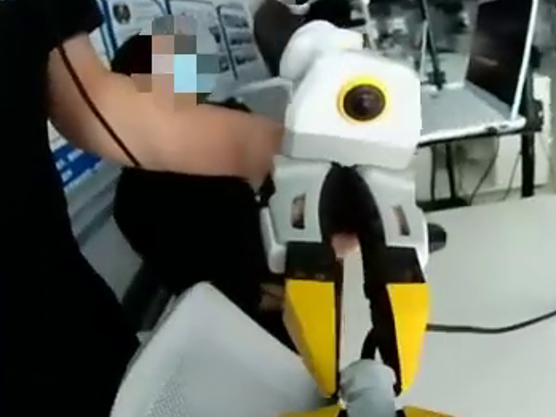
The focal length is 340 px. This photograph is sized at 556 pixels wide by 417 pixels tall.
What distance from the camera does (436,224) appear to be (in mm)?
484

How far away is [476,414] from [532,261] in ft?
0.826

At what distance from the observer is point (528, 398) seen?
22.0cm

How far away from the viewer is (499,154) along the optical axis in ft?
5.519

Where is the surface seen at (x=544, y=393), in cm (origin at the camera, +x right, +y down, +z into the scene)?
(24.9, 17.9, 21.4)

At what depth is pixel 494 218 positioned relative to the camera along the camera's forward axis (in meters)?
0.482

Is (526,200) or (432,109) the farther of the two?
(432,109)

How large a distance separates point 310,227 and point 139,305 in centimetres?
87.4

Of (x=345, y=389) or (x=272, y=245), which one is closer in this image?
(x=345, y=389)

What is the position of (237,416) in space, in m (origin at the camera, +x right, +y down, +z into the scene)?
(-0.050, 0.198, 0.286)

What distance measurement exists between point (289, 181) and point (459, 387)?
0.271 meters

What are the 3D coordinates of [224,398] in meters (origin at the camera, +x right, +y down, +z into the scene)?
(-0.061, 0.179, 0.290)

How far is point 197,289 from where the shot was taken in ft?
1.029

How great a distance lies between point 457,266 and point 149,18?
2.079 meters

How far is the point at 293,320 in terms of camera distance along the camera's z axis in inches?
5.63

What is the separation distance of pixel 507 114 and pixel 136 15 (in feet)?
6.331

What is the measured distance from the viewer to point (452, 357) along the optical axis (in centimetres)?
30.2

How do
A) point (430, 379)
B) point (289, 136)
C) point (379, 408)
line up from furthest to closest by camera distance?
point (430, 379), point (289, 136), point (379, 408)

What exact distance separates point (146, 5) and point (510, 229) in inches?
84.55

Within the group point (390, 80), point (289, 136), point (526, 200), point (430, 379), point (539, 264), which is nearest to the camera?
point (390, 80)

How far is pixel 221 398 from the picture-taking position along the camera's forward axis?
28.7 centimetres

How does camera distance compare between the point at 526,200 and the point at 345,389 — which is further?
the point at 526,200

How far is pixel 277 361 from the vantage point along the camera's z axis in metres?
0.349
